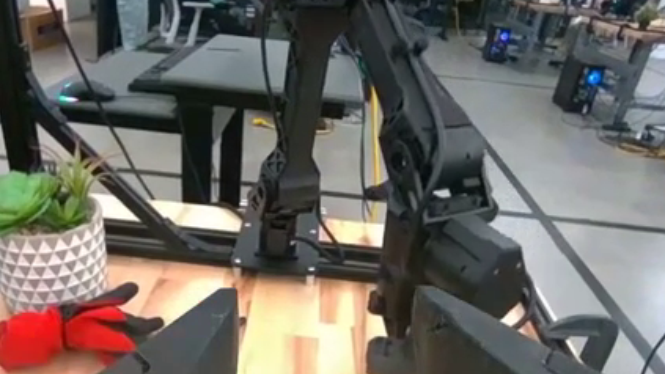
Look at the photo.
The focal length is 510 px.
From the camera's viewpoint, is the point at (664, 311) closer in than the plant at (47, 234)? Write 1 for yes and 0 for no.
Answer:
0
